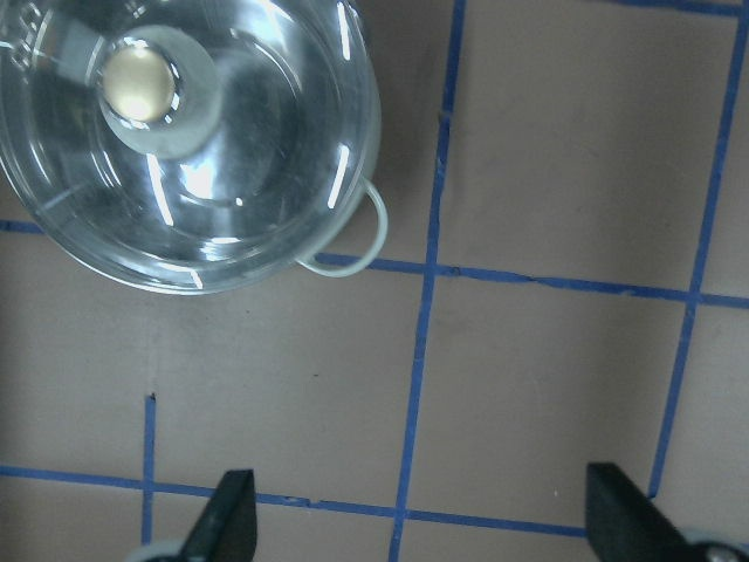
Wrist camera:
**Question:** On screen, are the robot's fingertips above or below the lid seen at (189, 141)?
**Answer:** The robot's fingertips appear below the lid seen at (189, 141) in the shot.

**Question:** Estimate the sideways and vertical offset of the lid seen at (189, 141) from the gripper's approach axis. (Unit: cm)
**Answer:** Move 11.8 centimeters to the left and 12.3 centimeters up.

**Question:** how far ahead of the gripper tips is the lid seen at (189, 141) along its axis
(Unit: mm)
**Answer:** Roughly 155 millimeters.

